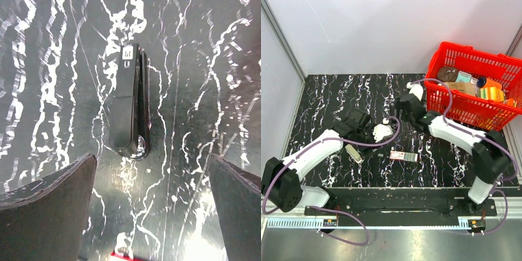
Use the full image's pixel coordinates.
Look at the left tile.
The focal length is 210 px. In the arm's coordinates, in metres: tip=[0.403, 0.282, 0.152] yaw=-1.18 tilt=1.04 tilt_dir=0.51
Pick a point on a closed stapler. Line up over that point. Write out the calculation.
Closed stapler: pixel (130, 103)
Spot straight below the gripper: (175, 163)
Gap right in the picture ≈ -0.040 m
Gap up in the picture ≈ 0.065 m
Picture right, in the arm's axes = (cos(yaw), sin(yaw)) = (cos(-1.18), sin(-1.18)) = (0.381, -0.925)
Picture up, in the arm's axes = (-sin(yaw), cos(yaw)) = (0.925, 0.381)
Move = gap right · picture right + gap up · picture up = -0.040 · (0.381, -0.925) + 0.065 · (0.925, 0.381) = (0.045, 0.062) m
Goal = tip + move = (0.403, 0.282) + (0.045, 0.062) = (0.448, 0.344) m
Distance to move = √(0.045² + 0.062²) = 0.077 m
Lined up before the move (within 0.02 m)? 0.077 ≥ 0.02, so no
